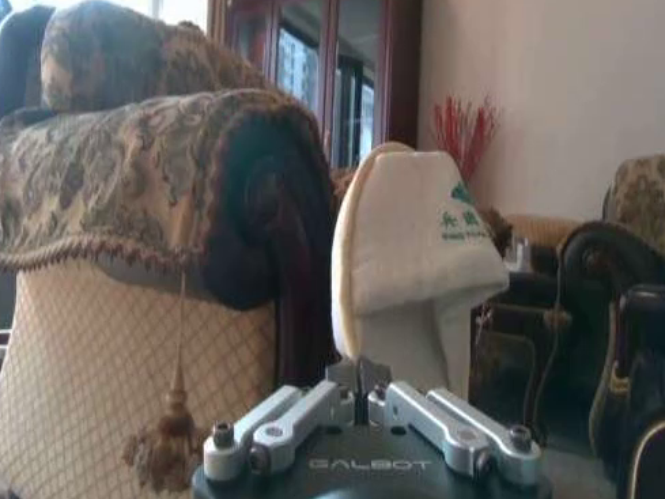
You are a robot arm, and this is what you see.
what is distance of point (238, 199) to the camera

0.547 m

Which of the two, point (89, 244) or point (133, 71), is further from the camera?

point (133, 71)

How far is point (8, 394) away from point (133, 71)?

0.632 m

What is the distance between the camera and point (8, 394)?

1.025 m

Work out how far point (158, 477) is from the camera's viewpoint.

0.454 m

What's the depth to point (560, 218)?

2.210 m

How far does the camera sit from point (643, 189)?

1.959 m

